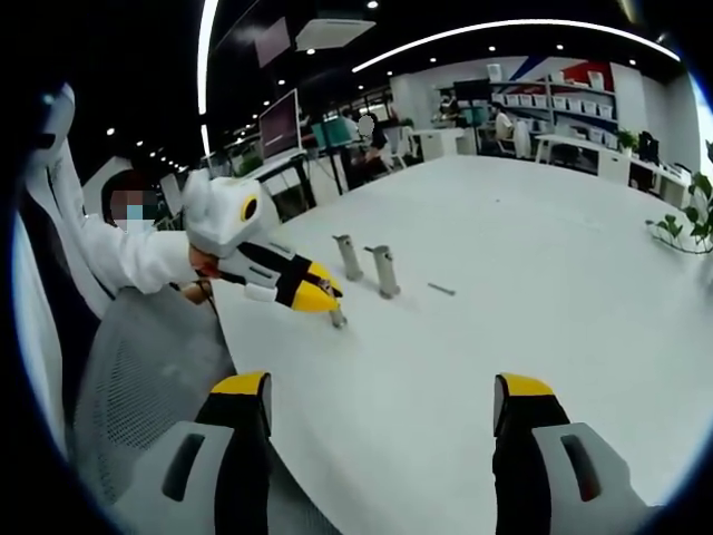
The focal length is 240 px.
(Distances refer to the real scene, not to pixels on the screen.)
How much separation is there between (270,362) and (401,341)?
0.154 meters

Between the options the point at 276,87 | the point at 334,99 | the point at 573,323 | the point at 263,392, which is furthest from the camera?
the point at 334,99

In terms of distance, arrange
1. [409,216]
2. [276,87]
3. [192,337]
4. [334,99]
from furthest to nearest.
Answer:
[334,99] → [276,87] → [409,216] → [192,337]

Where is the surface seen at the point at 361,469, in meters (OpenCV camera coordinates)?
(-0.007, 0.151, 0.137)

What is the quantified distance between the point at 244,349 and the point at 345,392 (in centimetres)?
16.2

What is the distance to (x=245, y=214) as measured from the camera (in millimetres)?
198

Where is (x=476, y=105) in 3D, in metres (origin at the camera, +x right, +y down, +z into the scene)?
(1.792, -2.872, 3.006)

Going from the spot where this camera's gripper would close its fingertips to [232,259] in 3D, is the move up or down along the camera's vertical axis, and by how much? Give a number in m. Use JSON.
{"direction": "up", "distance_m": 0.076}

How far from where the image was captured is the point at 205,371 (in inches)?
9.03

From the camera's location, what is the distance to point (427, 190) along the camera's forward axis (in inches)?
24.79

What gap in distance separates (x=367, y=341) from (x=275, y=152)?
893mm

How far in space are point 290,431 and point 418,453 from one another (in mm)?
114

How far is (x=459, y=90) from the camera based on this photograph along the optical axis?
280.4 cm

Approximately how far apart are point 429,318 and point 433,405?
0.338 ft

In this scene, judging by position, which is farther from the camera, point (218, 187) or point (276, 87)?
point (276, 87)

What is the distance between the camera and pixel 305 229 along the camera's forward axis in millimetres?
573

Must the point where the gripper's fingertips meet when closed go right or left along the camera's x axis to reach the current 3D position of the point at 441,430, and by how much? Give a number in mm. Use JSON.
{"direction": "right", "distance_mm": 52}

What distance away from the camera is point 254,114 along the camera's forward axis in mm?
3739

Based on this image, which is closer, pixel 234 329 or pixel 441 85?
pixel 234 329

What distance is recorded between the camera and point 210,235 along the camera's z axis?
179 millimetres

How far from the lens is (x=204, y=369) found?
230mm

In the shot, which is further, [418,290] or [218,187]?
[418,290]

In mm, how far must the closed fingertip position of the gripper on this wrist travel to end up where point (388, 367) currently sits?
96

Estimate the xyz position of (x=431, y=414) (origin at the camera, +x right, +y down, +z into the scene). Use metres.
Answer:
(0.050, 0.115, 0.166)

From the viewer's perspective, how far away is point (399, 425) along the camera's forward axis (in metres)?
0.165

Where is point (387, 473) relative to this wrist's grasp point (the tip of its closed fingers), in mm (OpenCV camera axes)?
(8, 88, 6)

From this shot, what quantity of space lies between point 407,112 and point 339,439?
6040 millimetres
